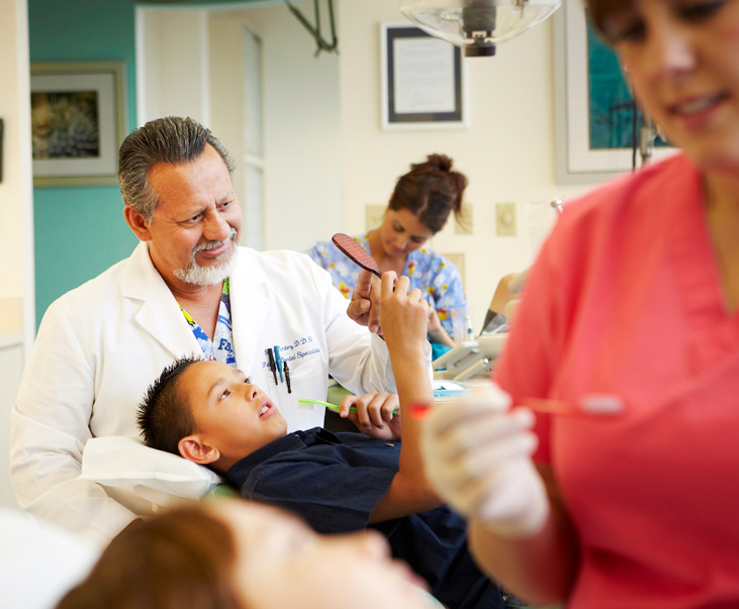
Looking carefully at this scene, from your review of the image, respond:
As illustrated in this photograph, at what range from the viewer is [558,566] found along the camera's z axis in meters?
0.73

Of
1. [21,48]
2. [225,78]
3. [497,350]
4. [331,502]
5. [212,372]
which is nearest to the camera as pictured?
[331,502]

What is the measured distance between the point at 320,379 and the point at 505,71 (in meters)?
2.00

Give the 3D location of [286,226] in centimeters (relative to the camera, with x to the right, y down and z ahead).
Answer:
(-59, -55, 557)

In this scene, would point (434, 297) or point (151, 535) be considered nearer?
point (151, 535)

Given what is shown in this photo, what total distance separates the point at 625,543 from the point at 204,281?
132cm

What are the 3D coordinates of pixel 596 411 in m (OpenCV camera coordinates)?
(0.17, 0.08, 0.58)

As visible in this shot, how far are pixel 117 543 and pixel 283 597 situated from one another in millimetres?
149

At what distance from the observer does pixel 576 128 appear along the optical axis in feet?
10.9

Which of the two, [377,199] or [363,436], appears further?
[377,199]

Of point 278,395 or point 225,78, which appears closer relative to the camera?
point 278,395

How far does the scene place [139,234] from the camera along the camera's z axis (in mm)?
1874

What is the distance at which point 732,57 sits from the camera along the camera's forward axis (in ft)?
1.88

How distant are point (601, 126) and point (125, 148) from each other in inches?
86.3

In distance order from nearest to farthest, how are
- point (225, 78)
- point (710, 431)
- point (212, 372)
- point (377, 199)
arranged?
point (710, 431), point (212, 372), point (377, 199), point (225, 78)

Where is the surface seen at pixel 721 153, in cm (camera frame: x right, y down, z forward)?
(27, -12, 59)

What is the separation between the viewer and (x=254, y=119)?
517 centimetres

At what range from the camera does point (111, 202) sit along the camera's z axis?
4.00m

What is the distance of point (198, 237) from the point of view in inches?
69.6

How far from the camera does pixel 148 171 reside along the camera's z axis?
69.8 inches

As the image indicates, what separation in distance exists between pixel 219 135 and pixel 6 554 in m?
4.27

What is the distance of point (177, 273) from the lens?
179 centimetres

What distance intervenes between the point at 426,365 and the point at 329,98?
450 centimetres
